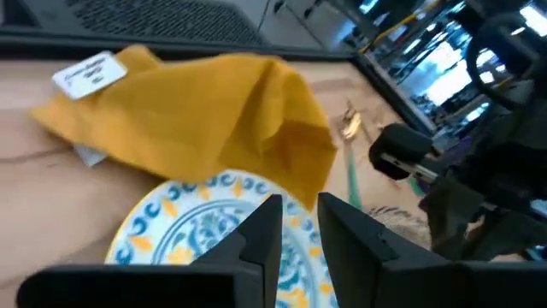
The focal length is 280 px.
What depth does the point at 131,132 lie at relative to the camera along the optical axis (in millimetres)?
225

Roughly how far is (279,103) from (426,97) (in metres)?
3.578

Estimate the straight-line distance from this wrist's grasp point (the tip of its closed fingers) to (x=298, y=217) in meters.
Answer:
0.200

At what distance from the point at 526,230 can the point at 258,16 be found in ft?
8.315

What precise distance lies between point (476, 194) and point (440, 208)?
0.087ft

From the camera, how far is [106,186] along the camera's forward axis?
8.53 inches

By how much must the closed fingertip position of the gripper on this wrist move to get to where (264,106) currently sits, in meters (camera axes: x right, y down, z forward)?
(-0.019, -0.060, 0.115)

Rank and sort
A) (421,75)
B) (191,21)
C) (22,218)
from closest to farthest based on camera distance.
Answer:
(22,218) < (191,21) < (421,75)

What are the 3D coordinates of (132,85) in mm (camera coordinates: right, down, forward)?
(-120, -60, 231)

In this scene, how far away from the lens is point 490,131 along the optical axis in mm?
224

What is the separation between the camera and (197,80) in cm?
22.3

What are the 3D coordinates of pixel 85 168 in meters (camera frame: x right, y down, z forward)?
(-0.150, 0.009, 0.215)

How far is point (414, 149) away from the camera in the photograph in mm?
228

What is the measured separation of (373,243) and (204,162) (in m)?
0.186

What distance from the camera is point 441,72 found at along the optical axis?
3119mm

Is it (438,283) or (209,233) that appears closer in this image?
(438,283)

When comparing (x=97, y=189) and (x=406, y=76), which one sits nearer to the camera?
(x=97, y=189)

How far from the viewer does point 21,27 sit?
0.242 meters

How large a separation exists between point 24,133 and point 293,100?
0.690ft

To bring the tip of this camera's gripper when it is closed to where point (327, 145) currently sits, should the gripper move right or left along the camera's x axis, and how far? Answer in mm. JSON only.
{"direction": "right", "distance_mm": 41}

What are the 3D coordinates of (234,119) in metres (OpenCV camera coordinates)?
(-0.034, -0.031, 0.227)

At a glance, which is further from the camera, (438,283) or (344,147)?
(344,147)

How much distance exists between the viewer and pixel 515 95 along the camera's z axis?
0.764 ft

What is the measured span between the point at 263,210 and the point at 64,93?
0.239 metres

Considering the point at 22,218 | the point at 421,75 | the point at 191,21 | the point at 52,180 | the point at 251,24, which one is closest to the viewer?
the point at 22,218

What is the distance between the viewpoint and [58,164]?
0.207 meters

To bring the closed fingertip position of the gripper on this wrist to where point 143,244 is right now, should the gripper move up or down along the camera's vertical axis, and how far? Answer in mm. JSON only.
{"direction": "down", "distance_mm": 44}
